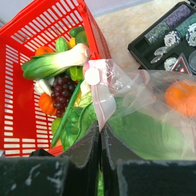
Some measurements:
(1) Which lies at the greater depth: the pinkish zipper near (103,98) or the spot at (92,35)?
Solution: the spot at (92,35)
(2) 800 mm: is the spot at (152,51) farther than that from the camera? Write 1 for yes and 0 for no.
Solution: 0
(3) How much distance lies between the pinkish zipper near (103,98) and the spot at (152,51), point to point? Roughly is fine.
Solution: approximately 411 mm
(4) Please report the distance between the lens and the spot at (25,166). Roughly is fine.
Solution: approximately 33 mm
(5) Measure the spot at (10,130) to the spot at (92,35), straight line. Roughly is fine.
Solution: approximately 320 mm
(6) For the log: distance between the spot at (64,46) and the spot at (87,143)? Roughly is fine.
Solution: approximately 516 mm
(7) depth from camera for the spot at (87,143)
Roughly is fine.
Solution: approximately 95 mm
